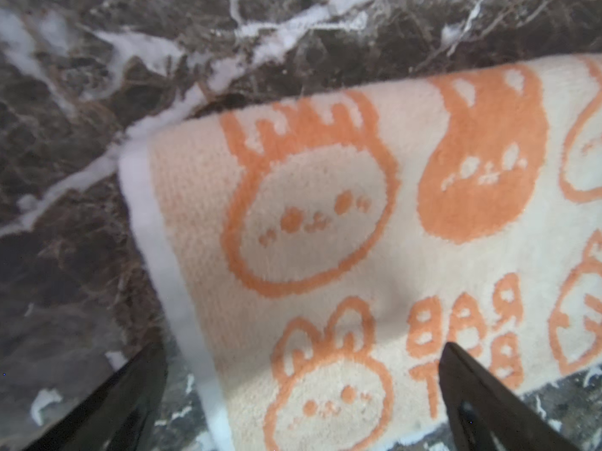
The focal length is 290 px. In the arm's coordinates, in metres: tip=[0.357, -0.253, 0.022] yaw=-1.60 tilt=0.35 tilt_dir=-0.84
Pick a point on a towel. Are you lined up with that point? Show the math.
Towel: at (493, 210)
Spot straight below the gripper: (294, 355)
Offset right in the picture ≈ 0.071 m
Offset up in the picture ≈ 0.043 m
Picture right, in the arm's axes = (cos(yaw), sin(yaw)) = (cos(-1.60), sin(-1.60)) = (-0.029, -1.000)
Picture up, in the arm's axes = (-sin(yaw), cos(yaw)) = (1.000, -0.029)
Move = offset right × picture right + offset up × picture up = 0.071 × (-0.029, -1.000) + 0.043 × (1.000, -0.029) = (0.041, -0.072) m
Target = tip + move = (0.357, -0.253) + (0.041, -0.072) = (0.398, -0.325) m
Length of the move = √(0.041² + (-0.072)²) = 0.083 m
Lined up (within 0.02 m)? 0.083 ≥ 0.02, so no
